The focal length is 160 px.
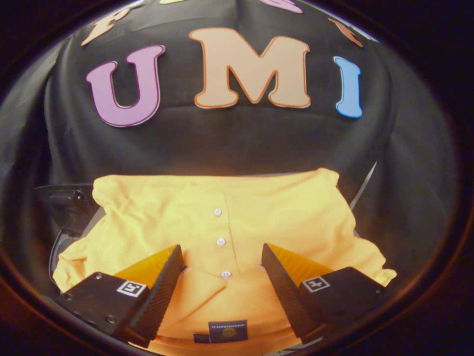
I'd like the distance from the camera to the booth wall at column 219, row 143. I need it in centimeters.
47.8 cm
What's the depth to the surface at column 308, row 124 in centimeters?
46.6 cm
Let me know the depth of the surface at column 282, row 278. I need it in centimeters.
8.7 cm
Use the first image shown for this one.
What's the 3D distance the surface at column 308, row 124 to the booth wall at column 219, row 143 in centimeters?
29.6 cm
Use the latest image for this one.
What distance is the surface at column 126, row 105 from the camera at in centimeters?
35.6 cm
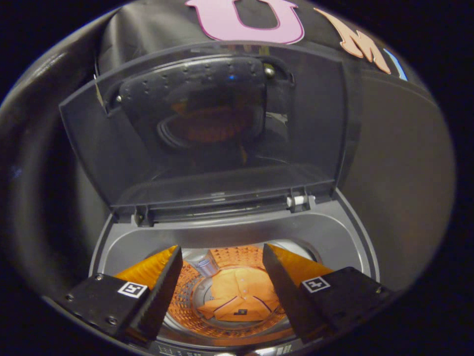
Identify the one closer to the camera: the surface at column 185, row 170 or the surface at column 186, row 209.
the surface at column 185, row 170
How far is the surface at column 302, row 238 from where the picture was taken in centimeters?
21.9 cm
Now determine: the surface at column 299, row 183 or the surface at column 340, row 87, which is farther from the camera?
the surface at column 299, row 183
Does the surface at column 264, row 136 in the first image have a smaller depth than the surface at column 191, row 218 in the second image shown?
no
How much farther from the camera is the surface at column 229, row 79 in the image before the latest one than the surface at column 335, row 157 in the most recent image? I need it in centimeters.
16.8 cm
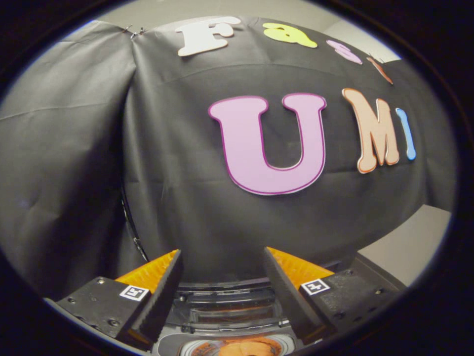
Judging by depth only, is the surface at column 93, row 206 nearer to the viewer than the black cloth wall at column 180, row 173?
yes
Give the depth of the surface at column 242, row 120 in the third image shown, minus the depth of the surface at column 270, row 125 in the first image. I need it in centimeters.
-8.6 cm
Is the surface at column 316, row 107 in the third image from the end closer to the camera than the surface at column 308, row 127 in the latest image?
no
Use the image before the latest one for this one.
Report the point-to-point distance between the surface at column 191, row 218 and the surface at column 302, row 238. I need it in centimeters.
17.0 cm
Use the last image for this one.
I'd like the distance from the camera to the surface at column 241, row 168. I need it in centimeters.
39.4 cm
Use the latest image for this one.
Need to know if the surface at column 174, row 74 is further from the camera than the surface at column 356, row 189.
no
